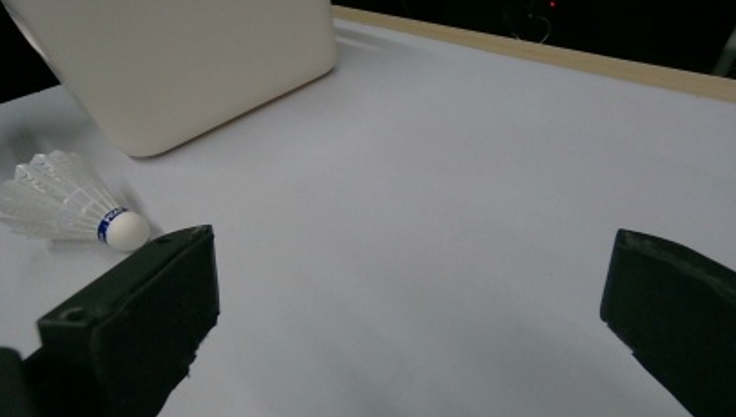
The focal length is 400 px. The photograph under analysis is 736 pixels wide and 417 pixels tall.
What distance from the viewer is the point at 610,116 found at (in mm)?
310

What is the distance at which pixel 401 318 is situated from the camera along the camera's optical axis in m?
0.202

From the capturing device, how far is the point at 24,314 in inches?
9.36

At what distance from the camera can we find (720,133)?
0.910 ft

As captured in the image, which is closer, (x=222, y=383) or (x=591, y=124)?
(x=222, y=383)

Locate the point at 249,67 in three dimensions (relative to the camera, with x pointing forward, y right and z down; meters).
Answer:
(0.361, -0.109, -0.129)

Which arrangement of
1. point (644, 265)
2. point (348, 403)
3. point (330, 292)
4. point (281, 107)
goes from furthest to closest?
point (281, 107) → point (330, 292) → point (348, 403) → point (644, 265)

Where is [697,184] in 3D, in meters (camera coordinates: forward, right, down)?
(0.244, 0.206, -0.015)

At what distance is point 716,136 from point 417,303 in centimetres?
25.2

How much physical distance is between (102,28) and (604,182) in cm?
35.7

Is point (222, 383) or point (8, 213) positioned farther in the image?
point (8, 213)

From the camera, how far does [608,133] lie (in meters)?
0.294

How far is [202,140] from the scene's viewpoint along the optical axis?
14.42 inches

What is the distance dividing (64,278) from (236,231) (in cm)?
11.3

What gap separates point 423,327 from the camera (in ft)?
0.643

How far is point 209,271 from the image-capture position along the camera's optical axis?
7.5 centimetres

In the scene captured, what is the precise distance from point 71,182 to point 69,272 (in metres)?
0.060

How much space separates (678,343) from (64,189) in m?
0.311

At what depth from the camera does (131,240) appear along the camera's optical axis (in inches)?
10.01

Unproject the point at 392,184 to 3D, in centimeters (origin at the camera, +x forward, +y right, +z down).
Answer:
(28.4, 1.8, -1.8)

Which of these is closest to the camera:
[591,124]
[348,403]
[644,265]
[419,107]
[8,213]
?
[644,265]

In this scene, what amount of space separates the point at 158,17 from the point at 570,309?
13.17 inches

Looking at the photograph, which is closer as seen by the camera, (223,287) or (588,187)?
(223,287)
